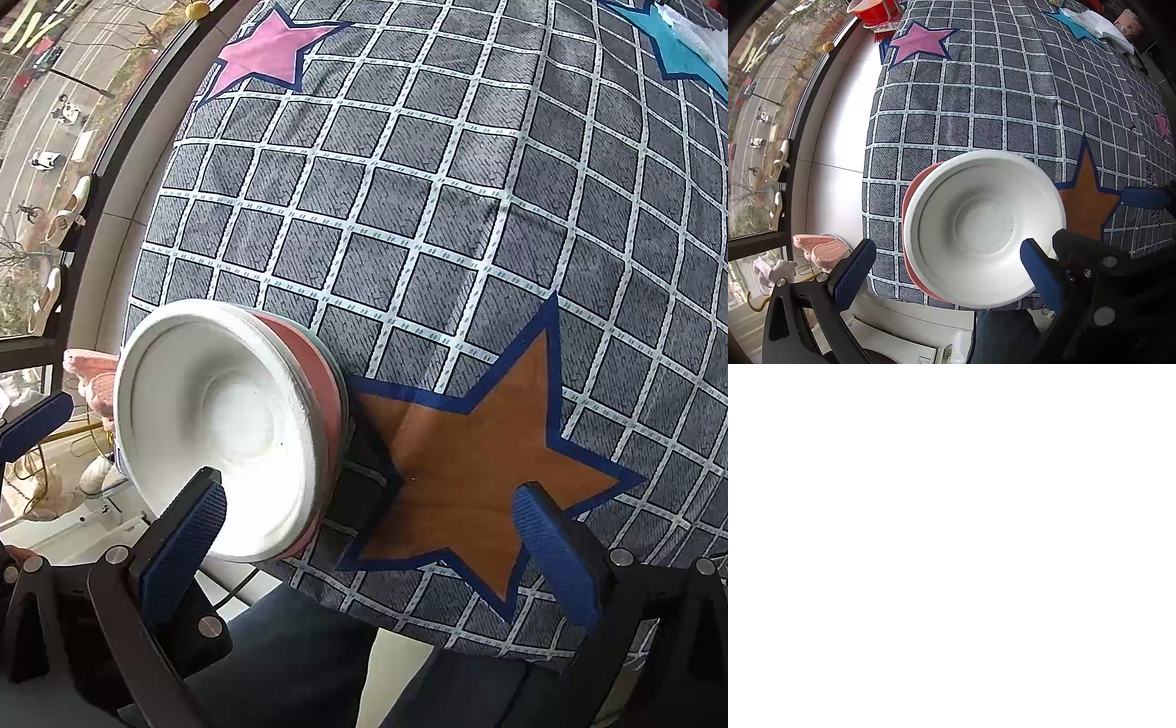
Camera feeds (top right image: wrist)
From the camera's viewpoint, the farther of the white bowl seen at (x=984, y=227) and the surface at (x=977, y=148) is the surface at (x=977, y=148).
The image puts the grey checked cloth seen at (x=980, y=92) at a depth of eight inches.
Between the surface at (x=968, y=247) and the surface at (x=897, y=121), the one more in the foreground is the surface at (x=968, y=247).
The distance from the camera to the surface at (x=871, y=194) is nine inches.
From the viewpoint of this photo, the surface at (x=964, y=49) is eight inches away.
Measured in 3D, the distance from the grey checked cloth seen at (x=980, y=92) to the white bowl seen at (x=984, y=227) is seven inches.
